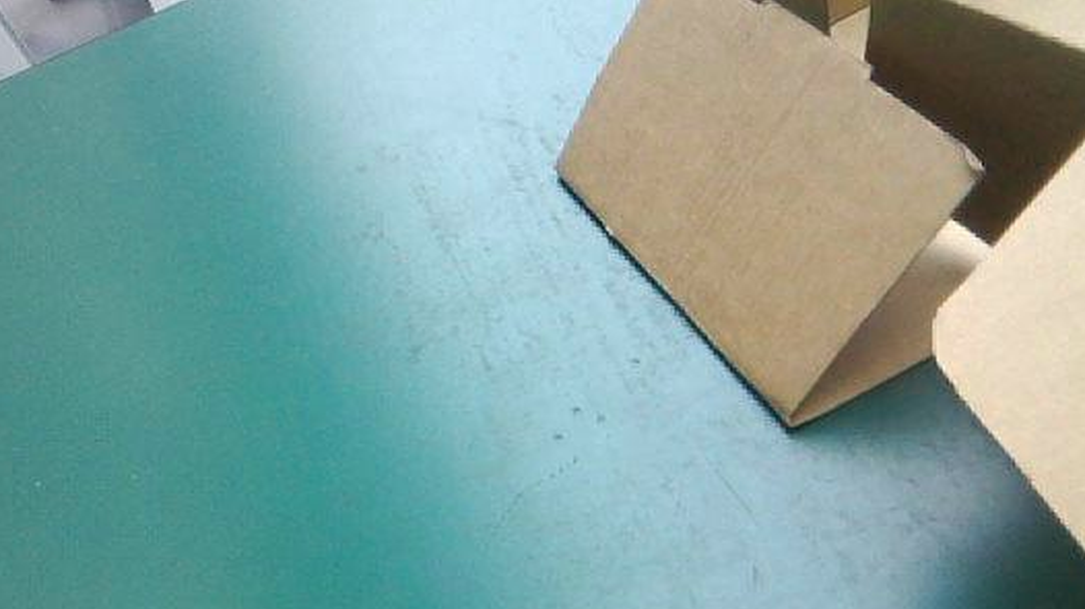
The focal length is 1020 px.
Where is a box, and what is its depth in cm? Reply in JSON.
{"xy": [770, 184], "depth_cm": 34.8}
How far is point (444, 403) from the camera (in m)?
0.396
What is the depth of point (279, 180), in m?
0.514
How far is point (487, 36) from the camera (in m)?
0.545
